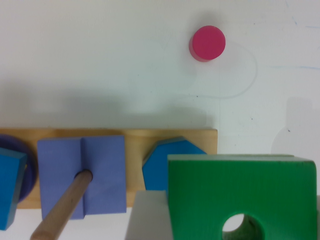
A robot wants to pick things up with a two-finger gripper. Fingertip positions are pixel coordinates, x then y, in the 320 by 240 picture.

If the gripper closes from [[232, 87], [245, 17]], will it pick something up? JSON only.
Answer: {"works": false, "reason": "misses"}

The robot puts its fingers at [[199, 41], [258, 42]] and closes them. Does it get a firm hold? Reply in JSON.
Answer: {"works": false, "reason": "finger_hits_object"}

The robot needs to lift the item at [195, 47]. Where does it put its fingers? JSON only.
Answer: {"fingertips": [[189, 24], [220, 66]]}

